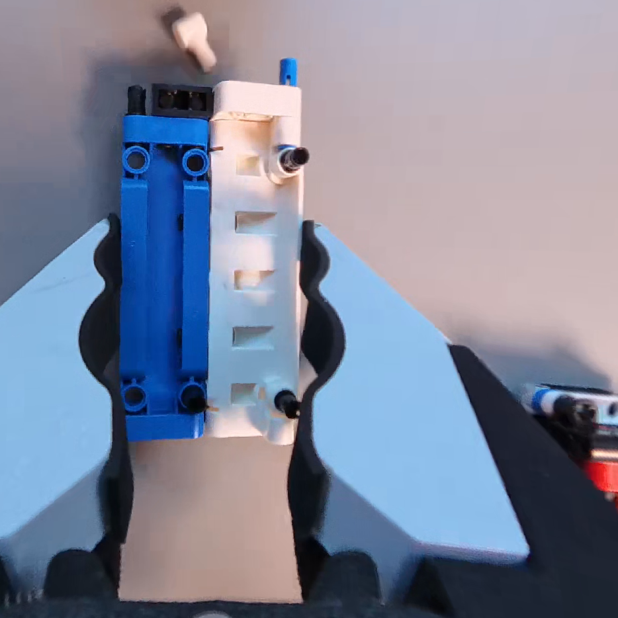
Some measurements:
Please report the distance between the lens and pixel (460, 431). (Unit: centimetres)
Maybe 8.2 cm.
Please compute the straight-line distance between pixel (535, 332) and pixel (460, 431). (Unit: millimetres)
I'd say 115 mm.
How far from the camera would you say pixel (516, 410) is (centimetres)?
About 8.7 cm.
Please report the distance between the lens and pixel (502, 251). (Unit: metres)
It's about 0.183 m away.
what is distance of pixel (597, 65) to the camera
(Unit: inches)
Its depth is about 7.5 in.
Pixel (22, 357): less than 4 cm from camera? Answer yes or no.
no
